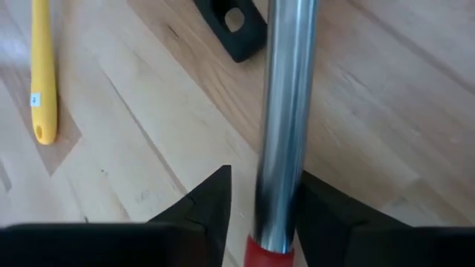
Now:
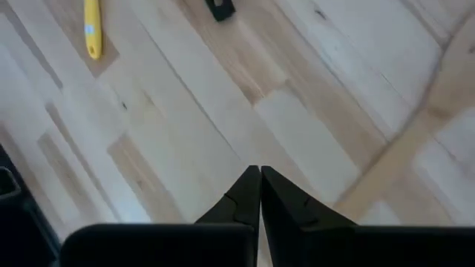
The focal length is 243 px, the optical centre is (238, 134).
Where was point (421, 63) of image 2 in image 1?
out of view
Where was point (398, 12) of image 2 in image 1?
out of view
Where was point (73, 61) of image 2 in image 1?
[23, 148]
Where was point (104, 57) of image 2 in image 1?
[61, 139]
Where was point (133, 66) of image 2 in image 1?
[99, 152]
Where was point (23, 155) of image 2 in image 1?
out of view
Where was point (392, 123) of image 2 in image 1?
out of view
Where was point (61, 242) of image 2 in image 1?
out of view
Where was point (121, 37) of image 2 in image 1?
[82, 106]
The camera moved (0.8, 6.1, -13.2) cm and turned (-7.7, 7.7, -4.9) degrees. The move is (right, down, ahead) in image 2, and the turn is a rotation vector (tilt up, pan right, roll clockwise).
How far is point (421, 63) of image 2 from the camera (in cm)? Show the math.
Match in image 1: out of view, so can't triangulate
Depth ≈ 20.5 cm
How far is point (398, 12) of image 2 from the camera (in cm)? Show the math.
Match in image 1: out of view, so can't triangulate
Depth ≈ 20.7 cm
